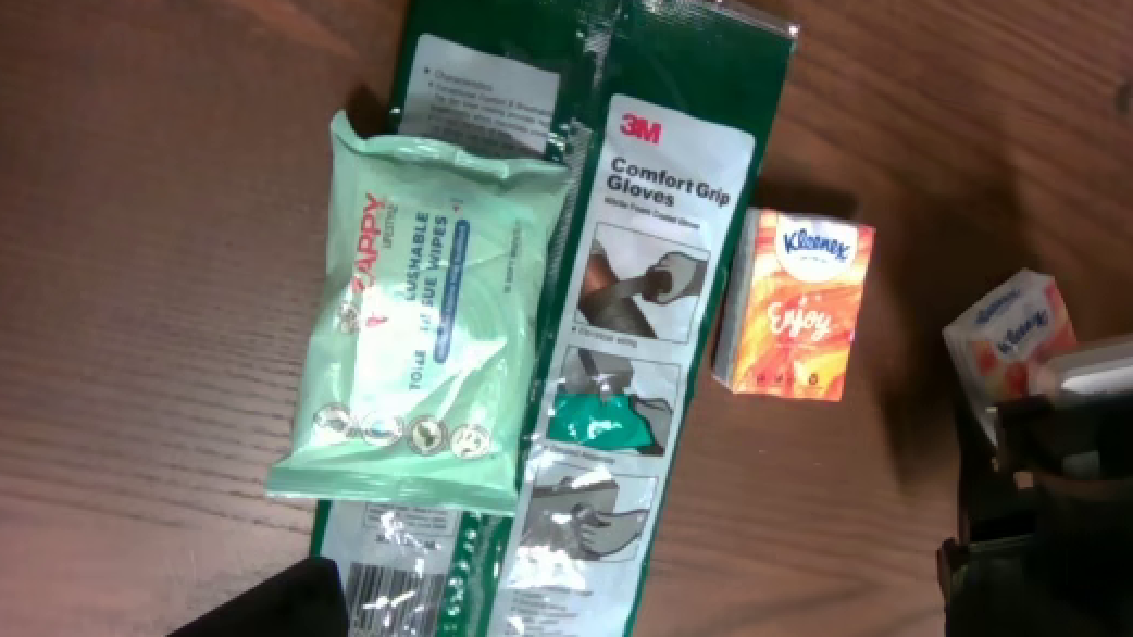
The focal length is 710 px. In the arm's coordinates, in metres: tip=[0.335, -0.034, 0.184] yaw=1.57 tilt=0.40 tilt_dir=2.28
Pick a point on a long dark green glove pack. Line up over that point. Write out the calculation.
Long dark green glove pack: pixel (581, 66)
Spot straight below the gripper: (501, 359)
Error right in the picture ≈ 0.033 m
Error up in the picture ≈ 0.101 m
Picture right, in the arm's axes = (cos(yaw), sin(yaw)) = (cos(1.57), sin(1.57)) = (0.001, 1.000)
Picture up, in the arm's axes = (-sin(yaw), cos(yaw)) = (-1.000, 0.001)
Move = error right × picture right + error up × picture up = 0.033 × (0.001, 1.000) + 0.101 × (-1.000, 0.001) = (-0.101, 0.033) m
New position = tip + move = (0.335, -0.034) + (-0.101, 0.033) = (0.234, -0.001) m
Length of the move = √((-0.101)² + 0.033²) = 0.106 m
Already lined up (within 0.02 m)? 0.106 ≥ 0.02, so no
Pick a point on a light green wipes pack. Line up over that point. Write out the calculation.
Light green wipes pack: pixel (442, 218)
Spot straight below the gripper: (501, 359)
Error right in the picture ≈ -0.017 m
Error up in the picture ≈ 0.048 m
Picture right, in the arm's axes = (cos(yaw), sin(yaw)) = (cos(1.57), sin(1.57)) = (0.001, 1.000)
Picture up, in the arm's axes = (-sin(yaw), cos(yaw)) = (-1.000, 0.001)
Move = error right × picture right + error up × picture up = -0.017 × (0.001, 1.000) + 0.048 × (-1.000, 0.001) = (-0.048, -0.017) m
New position = tip + move = (0.335, -0.034) + (-0.048, -0.017) = (0.287, -0.051) m
Length of the move = √((-0.048)² + (-0.017)²) = 0.051 m
Already lined up (within 0.02 m)? 0.051 ≥ 0.02, so no
